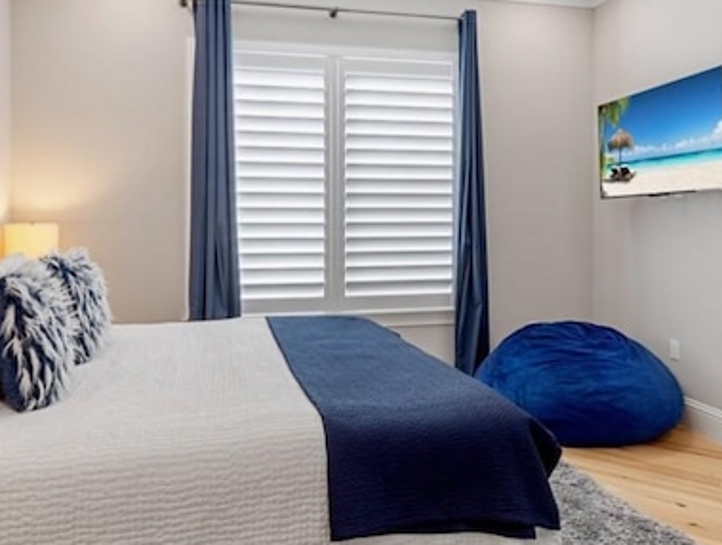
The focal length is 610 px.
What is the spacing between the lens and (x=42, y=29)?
338 centimetres

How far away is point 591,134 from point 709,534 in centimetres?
276

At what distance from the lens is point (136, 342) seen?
2.56 metres

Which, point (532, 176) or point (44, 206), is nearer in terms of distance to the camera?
point (44, 206)

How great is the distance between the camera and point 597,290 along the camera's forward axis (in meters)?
4.42

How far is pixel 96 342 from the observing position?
2.32 metres

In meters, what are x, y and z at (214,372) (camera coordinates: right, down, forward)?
(-0.50, 0.33, 2.08)

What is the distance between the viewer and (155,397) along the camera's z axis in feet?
5.87

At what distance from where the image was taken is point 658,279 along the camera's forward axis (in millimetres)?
3834

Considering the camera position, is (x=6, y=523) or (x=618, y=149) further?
(x=618, y=149)

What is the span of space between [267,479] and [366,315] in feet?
8.38

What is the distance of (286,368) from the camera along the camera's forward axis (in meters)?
2.13

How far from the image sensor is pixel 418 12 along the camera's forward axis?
3941 millimetres

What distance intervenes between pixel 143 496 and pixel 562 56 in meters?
4.01

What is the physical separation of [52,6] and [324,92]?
5.55 ft

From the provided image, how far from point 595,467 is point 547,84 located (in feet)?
8.39

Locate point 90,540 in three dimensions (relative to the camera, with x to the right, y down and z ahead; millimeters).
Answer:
(-608, 593, 1400)

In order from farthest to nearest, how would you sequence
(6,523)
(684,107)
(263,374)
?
(684,107), (263,374), (6,523)

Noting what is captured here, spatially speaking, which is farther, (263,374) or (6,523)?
(263,374)

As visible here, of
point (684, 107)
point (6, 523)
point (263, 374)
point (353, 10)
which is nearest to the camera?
point (6, 523)

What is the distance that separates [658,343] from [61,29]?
4.07 m

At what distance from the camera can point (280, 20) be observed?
3736 mm

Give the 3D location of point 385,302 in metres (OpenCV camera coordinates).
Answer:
(0.16, 0.18, 4.09)
